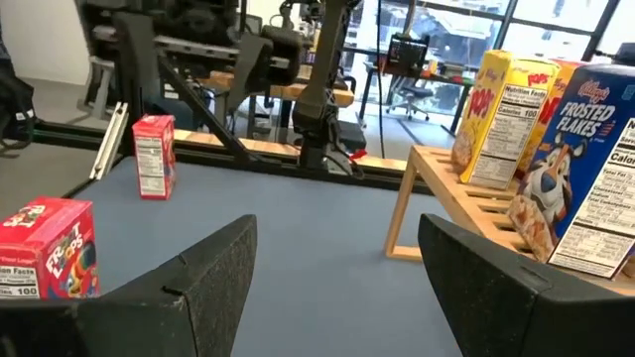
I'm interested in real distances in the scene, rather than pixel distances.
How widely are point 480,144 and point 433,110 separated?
4.586m

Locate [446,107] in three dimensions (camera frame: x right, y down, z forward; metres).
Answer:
(1.841, -0.969, 4.502)

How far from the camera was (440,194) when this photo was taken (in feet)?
1.052

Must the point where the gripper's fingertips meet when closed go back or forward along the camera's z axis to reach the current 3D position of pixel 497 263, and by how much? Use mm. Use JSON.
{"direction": "back", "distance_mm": 38}

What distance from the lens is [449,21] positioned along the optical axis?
4079mm

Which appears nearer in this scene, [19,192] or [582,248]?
[582,248]

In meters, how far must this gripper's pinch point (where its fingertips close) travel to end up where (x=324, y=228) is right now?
0.409

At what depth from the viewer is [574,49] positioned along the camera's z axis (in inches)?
160.72

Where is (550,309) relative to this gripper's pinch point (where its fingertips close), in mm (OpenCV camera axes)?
(31, 5, -53)

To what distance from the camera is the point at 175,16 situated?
0.278m

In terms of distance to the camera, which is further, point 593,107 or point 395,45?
point 395,45

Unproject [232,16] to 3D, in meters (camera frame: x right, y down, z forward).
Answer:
(-0.075, -0.147, 0.296)

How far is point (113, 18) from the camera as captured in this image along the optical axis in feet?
0.842

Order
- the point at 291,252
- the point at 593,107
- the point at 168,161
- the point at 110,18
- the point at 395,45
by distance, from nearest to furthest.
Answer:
the point at 593,107 → the point at 110,18 → the point at 291,252 → the point at 168,161 → the point at 395,45

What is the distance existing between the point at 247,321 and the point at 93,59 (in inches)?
11.47

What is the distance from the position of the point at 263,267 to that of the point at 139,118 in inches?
16.07

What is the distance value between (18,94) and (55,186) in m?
0.263

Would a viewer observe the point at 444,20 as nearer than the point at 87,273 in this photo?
No

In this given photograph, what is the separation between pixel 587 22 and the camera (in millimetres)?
3980

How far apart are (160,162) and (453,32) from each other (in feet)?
14.932

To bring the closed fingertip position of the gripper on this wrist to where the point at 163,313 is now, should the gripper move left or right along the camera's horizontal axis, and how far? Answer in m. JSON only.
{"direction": "left", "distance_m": 0.035}

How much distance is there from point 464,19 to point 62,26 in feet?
15.119

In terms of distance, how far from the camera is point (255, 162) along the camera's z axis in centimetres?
66.1

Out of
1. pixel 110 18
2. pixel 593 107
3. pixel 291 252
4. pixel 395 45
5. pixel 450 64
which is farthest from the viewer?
pixel 450 64

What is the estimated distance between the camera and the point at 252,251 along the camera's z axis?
0.099 meters

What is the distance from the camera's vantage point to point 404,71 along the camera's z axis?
12.119ft

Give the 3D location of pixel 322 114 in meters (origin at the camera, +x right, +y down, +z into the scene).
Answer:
(0.015, -0.117, 0.607)
